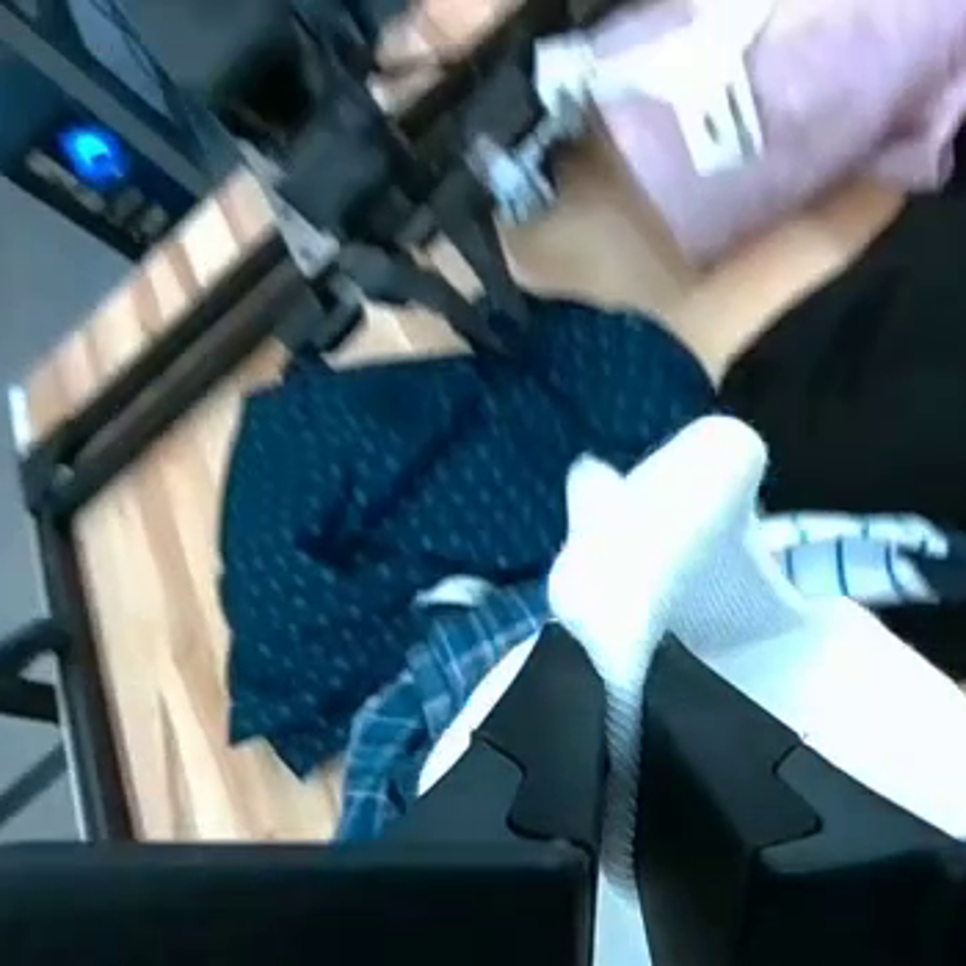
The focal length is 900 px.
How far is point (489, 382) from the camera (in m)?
0.505
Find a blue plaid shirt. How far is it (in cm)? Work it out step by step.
Pixel: (476, 633)
Endpoints: (343, 811), (506, 588)
Size in the image = sqrt((506 - 343)**2 + (811 - 588)**2) = 276 px
Actual size ~ 12.4 cm
Depth = focal length * actual size / size in the image = 900 * 12.4 / 276 = 40.4 cm
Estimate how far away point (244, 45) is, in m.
0.394
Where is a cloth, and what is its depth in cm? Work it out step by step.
Pixel: (401, 456)
Endpoints: (233, 626), (598, 310)
Size in the image = sqrt((598 - 233)**2 + (626 - 310)**2) = 483 px
Actual size ~ 27.3 cm
Depth = focal length * actual size / size in the image = 900 * 27.3 / 483 = 50.9 cm
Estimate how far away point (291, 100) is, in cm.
43.7
